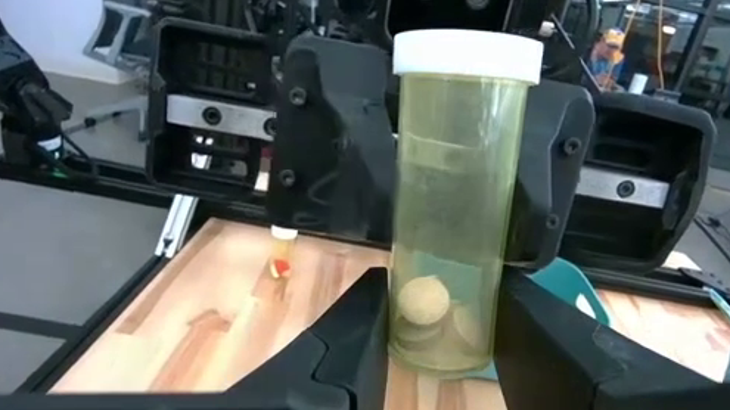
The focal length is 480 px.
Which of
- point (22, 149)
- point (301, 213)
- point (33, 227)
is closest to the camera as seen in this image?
point (301, 213)

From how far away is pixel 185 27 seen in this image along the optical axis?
15.0cm

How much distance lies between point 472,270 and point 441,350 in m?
0.017

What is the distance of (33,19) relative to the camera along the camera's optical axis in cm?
364.7

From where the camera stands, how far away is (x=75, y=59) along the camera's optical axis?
12.261 ft

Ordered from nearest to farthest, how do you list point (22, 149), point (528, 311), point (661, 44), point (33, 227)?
point (528, 311)
point (22, 149)
point (33, 227)
point (661, 44)

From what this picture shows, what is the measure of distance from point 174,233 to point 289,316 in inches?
6.92

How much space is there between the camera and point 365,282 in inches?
3.83

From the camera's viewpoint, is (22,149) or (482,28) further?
(22,149)

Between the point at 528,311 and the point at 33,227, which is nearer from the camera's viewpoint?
the point at 528,311

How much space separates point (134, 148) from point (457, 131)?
3165mm

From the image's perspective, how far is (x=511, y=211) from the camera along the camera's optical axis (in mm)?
88

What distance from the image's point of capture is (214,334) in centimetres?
44.6

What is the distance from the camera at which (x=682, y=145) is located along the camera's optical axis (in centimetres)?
15.1

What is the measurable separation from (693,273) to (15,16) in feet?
14.646

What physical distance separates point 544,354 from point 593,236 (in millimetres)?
114

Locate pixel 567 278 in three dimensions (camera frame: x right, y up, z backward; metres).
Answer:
(0.217, -0.078, -0.503)

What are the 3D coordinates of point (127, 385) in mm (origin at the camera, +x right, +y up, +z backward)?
(-179, -137, -377)

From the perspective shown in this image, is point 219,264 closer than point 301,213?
No

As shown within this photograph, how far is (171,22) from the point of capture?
0.149 meters

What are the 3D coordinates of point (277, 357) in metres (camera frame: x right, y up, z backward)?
(-0.012, -0.022, -0.069)

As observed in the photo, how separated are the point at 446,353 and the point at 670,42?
214.86 inches

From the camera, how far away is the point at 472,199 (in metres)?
0.084
